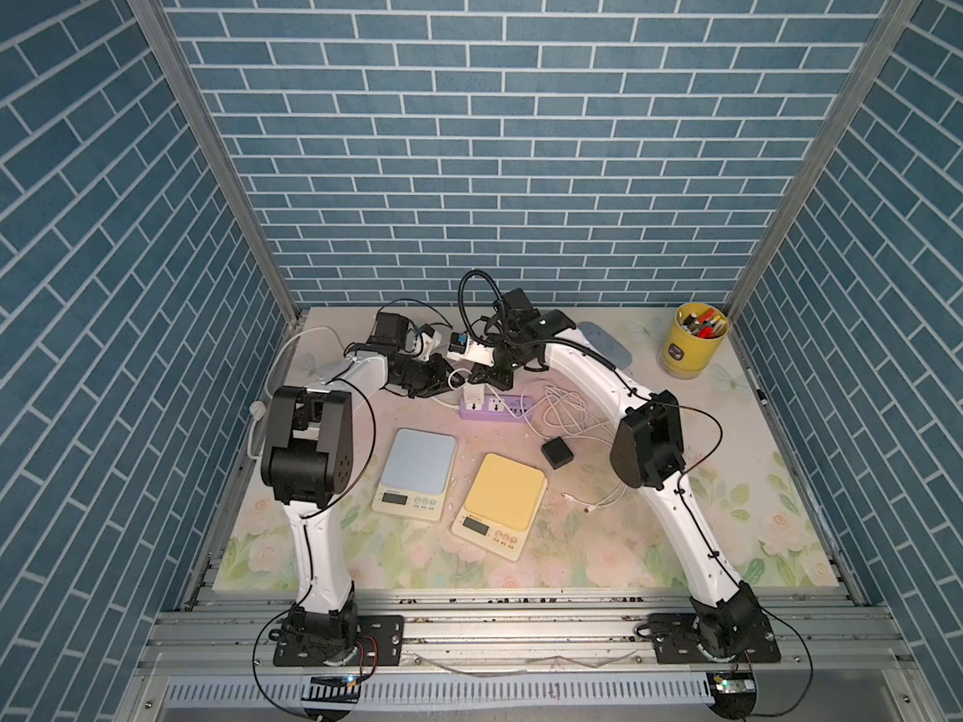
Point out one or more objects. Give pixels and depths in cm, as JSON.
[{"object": "white USB charging cable", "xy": [549, 409], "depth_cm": 101.7}, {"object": "yellow pen cup", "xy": [694, 340], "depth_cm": 100.5}, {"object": "blue pencil case", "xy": [617, 355], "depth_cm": 113.1}, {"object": "purple power strip", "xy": [496, 407], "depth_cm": 100.8}, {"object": "aluminium mounting rail", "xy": [518, 625], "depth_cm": 78.0}, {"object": "blue electronic kitchen scale", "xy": [416, 474], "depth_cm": 90.8}]
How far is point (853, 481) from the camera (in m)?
0.854
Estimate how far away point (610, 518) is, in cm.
89.0
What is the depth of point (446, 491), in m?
0.904
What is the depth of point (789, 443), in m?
1.046
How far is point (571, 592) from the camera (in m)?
0.819
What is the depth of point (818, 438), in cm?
95.2
